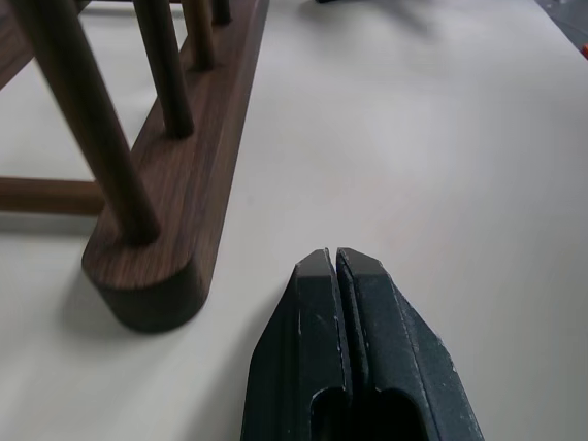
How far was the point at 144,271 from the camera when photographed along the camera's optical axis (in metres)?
0.082

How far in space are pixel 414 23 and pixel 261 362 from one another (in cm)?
22.6

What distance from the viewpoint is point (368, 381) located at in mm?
59

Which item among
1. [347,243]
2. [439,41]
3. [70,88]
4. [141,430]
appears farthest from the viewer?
[439,41]

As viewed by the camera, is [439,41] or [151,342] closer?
[151,342]

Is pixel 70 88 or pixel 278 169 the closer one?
pixel 70 88

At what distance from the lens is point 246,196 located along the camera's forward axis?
13.0 cm

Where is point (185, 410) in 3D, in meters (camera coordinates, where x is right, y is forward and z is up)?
(-0.023, 0.086, -0.041)

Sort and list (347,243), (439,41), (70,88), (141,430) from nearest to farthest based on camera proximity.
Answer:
(70,88), (141,430), (347,243), (439,41)

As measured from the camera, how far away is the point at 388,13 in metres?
0.238

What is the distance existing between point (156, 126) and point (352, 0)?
0.190 m

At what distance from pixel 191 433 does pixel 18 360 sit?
45 mm

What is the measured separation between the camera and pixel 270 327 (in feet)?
0.232

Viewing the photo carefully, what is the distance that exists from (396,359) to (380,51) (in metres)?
0.182

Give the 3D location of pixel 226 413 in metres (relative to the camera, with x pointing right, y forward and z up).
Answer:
(-0.014, 0.085, -0.041)

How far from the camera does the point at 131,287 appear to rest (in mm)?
81

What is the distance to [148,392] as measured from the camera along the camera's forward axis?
88mm

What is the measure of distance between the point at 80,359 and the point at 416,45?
0.672 ft

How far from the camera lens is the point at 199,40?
0.134 m

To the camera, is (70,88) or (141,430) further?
(141,430)

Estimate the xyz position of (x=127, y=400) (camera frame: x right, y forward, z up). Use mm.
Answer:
(-36, 87, -39)

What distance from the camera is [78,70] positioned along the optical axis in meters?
0.062

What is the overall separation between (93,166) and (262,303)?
52 mm
